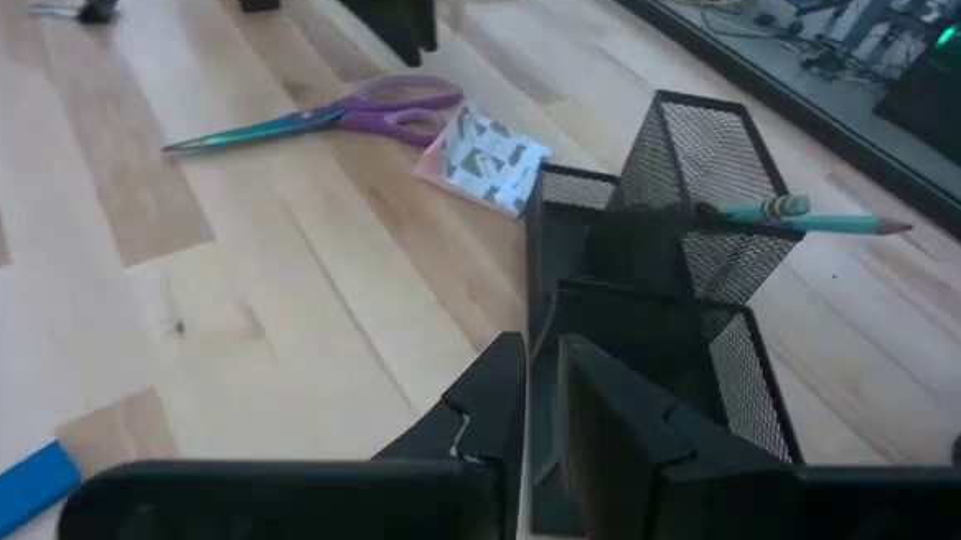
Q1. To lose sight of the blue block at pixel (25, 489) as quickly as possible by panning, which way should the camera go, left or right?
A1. right

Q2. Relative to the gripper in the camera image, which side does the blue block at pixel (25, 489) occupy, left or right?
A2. left

